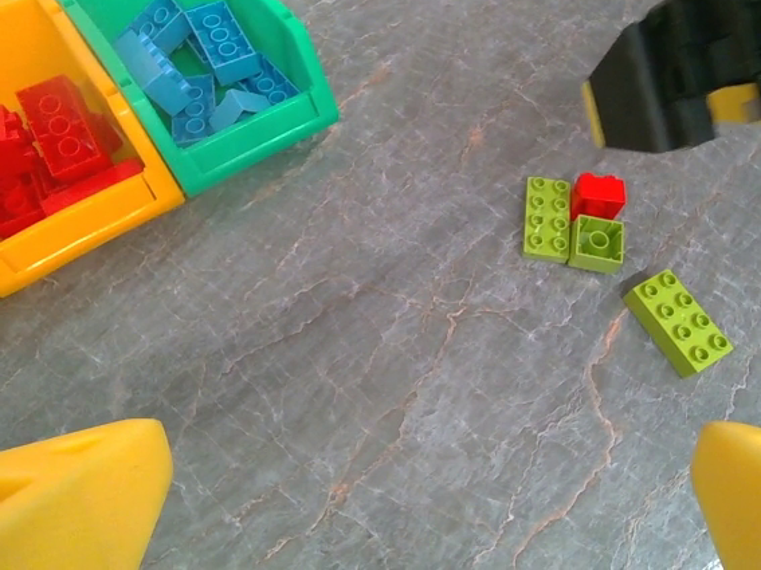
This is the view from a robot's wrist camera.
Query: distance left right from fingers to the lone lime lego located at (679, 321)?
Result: right 16.0 cm
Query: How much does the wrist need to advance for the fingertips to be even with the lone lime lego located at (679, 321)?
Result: around 21.5 cm
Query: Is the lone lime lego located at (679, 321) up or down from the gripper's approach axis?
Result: down
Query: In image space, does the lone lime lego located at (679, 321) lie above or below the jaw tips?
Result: above
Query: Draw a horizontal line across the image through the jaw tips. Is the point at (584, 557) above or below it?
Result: below
